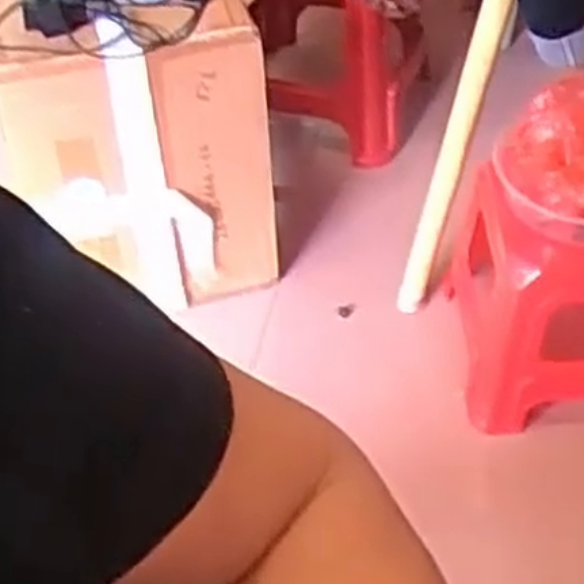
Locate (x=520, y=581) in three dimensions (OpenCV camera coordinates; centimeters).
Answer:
(33.6, 42.4, 152.9)

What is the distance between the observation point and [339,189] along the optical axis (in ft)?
5.52

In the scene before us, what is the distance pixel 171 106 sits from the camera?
129.9 cm

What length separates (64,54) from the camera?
1240 mm

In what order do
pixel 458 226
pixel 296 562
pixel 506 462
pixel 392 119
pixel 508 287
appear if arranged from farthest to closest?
pixel 392 119 → pixel 506 462 → pixel 458 226 → pixel 508 287 → pixel 296 562

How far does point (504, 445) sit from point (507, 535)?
0.13 m

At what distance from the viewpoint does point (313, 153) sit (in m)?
1.73

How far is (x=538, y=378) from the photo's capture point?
1.30 metres

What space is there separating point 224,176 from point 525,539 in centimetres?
69.1

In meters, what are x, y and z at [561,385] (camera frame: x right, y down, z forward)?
(0.338, 0.118, 1.292)

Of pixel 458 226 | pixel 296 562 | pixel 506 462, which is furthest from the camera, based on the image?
pixel 506 462

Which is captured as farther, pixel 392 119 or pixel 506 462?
pixel 392 119

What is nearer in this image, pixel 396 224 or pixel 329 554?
pixel 329 554

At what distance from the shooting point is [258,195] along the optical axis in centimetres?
142.6

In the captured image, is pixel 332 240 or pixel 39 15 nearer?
pixel 39 15

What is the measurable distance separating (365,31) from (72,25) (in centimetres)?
55.3

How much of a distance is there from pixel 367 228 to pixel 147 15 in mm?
495

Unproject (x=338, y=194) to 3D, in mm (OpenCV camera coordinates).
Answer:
(74, -158, 1675)

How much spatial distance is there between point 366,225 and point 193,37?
1.560 ft

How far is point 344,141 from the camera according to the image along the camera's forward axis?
69.87 inches

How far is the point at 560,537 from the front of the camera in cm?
151.5

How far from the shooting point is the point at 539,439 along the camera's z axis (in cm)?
151.7

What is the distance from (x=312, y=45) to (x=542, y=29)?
0.54m
